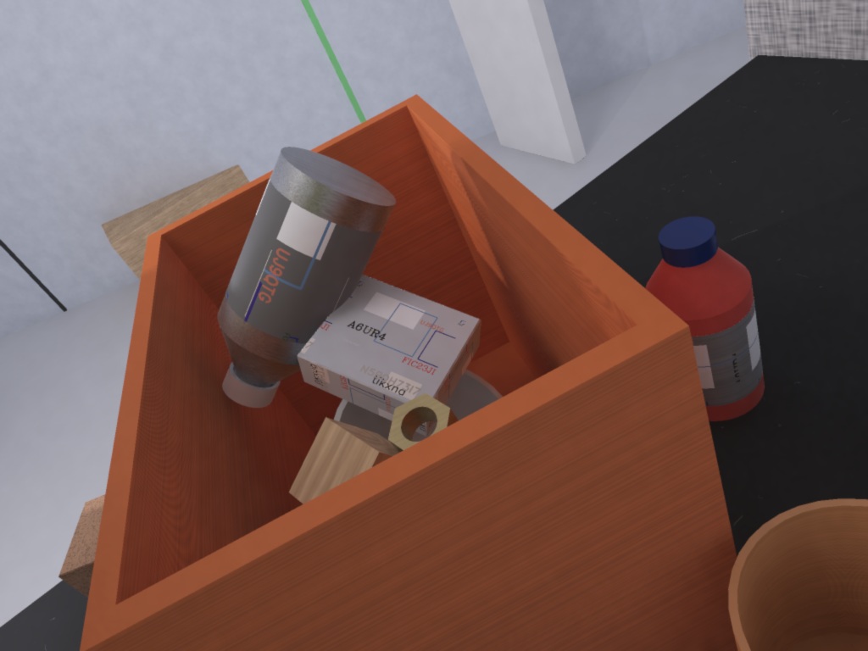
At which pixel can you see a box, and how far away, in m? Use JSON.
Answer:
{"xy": [390, 349], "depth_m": 0.332}

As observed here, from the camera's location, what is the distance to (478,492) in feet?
0.669

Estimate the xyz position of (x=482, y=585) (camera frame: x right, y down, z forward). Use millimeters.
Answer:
(17, 90, 229)

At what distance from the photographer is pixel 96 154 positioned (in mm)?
2878

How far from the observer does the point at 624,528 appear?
9.29 inches

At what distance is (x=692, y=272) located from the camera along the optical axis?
369mm

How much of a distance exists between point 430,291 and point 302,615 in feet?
1.054

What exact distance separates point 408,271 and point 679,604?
0.961 feet

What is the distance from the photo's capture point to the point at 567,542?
0.756 feet

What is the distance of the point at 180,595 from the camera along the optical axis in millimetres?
191

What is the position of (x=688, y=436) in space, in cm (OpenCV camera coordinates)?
(8.5, 3.7, 21.9)

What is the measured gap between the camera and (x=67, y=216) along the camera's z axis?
119.72 inches

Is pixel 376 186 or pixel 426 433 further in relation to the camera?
pixel 376 186

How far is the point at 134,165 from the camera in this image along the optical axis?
2922 mm

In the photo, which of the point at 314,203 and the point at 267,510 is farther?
the point at 267,510

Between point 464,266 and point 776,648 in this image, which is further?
point 464,266

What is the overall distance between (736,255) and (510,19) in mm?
1962

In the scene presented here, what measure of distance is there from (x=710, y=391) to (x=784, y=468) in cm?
5.9
